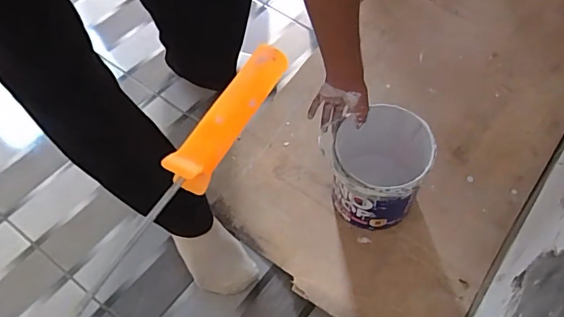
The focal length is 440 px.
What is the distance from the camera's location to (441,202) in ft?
3.039

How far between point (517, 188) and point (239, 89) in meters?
0.806

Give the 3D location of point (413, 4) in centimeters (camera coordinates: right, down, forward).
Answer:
(37.5, -43.5, 121.3)

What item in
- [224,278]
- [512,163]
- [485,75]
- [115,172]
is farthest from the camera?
[485,75]

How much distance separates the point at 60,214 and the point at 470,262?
0.860 meters

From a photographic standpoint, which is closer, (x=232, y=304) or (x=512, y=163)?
(x=232, y=304)

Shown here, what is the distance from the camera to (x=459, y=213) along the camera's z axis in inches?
35.64

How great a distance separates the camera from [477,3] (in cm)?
123.6

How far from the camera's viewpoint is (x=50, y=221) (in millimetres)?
982

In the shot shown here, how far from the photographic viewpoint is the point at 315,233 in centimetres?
89.4

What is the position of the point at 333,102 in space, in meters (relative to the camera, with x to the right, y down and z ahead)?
(0.096, -0.100, 0.793)

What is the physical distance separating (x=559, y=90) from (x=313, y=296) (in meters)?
0.836

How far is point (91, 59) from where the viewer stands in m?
0.612

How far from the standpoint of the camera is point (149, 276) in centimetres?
89.6

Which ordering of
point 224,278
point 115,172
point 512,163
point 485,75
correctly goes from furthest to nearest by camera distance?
point 485,75, point 512,163, point 224,278, point 115,172

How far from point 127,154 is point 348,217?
1.429 feet

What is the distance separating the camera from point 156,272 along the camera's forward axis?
0.897 metres

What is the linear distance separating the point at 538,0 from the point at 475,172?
0.775 metres

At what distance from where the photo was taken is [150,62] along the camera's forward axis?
1204mm

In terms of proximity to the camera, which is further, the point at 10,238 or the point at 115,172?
the point at 10,238

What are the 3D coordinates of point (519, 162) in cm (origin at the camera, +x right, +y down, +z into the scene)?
(55.6, 1.0, 95.5)

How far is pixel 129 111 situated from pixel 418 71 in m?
0.709
